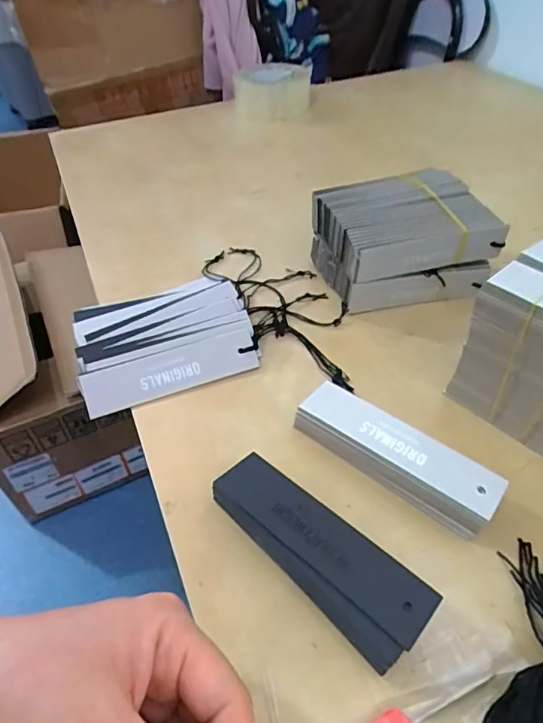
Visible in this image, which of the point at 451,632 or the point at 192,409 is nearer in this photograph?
the point at 451,632

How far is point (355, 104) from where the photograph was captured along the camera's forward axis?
66.9 centimetres

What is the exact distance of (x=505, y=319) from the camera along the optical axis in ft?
0.926

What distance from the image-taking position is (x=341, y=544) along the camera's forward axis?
0.255 m

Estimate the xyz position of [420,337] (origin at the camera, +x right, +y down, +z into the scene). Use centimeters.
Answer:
(12.3, -2.0, 40.4)

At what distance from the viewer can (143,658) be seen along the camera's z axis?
183 mm

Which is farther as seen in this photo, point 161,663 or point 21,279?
point 21,279

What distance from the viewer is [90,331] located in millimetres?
393

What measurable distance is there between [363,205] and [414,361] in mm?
136

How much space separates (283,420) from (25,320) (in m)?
1.105

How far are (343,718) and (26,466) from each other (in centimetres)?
90.7

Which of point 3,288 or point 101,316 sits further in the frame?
point 3,288

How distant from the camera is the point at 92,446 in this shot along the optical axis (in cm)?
100.6

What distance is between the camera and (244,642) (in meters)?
0.241

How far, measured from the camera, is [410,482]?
287mm

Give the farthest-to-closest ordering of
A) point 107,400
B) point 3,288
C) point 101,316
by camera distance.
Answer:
point 3,288 → point 101,316 → point 107,400

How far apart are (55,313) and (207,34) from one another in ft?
3.273

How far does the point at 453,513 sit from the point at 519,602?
5.3 cm

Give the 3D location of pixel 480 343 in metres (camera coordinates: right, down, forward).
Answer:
(0.131, -0.012, 0.306)

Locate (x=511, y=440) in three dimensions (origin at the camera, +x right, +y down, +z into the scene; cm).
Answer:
(16.2, 5.3, 33.1)

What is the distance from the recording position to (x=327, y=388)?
0.330 meters

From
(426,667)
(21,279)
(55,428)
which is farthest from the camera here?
(21,279)

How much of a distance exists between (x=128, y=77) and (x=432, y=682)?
971mm
